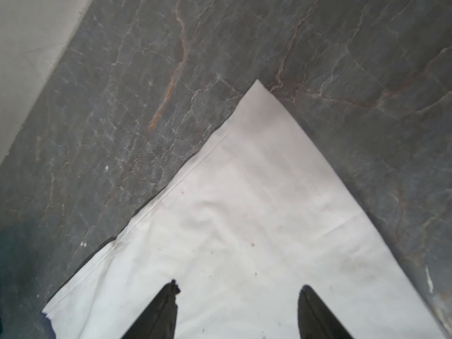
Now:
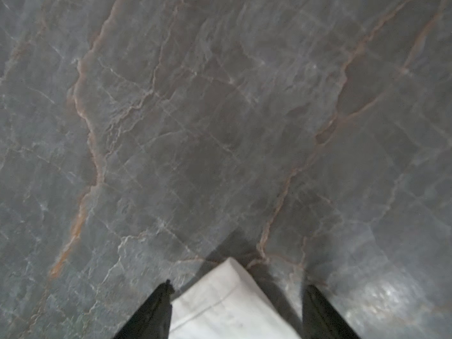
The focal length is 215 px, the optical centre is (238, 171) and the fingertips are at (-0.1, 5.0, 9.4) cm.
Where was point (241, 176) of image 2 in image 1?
[268, 33]
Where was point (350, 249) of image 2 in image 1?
[334, 63]
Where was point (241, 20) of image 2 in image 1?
out of view
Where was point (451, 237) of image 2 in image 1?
[399, 39]
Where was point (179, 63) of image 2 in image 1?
out of view
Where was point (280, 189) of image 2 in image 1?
[291, 35]
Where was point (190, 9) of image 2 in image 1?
out of view
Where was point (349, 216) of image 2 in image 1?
[333, 41]
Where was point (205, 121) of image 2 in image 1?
[248, 4]
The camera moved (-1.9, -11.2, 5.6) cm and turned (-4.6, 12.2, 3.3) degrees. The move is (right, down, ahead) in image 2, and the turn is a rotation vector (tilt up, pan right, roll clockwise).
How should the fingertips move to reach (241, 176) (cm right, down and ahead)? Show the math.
Match in image 1: (268, 33)
Lens distortion: small, but non-square pixels can throw off triangulation
Estimated depth ≈ 9.8 cm
Right of the camera = (x - centre x) · depth / focal length = (241 - 238) · 9.8 / 215 = 0.1 cm
Down from the camera = (y - centre y) · depth / focal length = (176 - 171) · 9.8 / 215 = 0.2 cm
From the fingertips = (right, down, depth) - fingertips = (0.1, 0.2, 9.8) - (-0.1, 5.0, 9.4) = (0.2, -4.8, 0.4) cm
Between the fingers? no
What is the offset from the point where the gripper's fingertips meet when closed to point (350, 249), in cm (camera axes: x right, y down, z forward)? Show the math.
Match in image 1: (334, 63)
Lens distortion: small
With the camera's turn undone = (334, 63) rotated by (4.6, -12.2, -3.3) degrees = (280, 45)
Disparity in y = 45 - 249 = -204 px
Pixels from centre = 45 - 171 = -126 px
Depth = (focal length · move down - pixels from centre · move ahead) / disparity = (215 · (-11.2) - (-126) · 5.6) / (-204) = (-2408 - (-705.6)) / (-204) = -1702.4 / (-204) = 8.3 cm
Right of the camera ≈ 4.4 cm
Down from the camera ≈ 2.8 cm
From the fingertips = (right, down, depth) - fingertips = (4.4, 2.8, 8.3) - (-0.1, 5.0, 9.4) = (4.5, -2.2, -1.1) cm
Between the fingers? no
